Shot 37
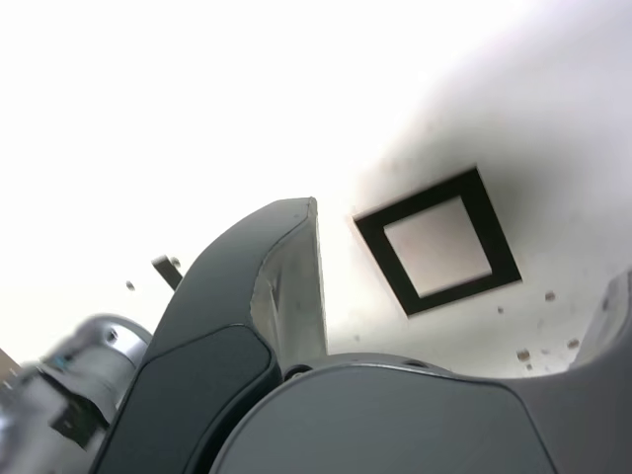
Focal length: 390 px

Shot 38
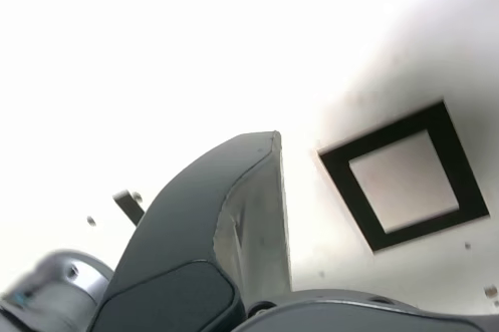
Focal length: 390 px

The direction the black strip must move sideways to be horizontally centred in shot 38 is left.
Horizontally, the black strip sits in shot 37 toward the right.
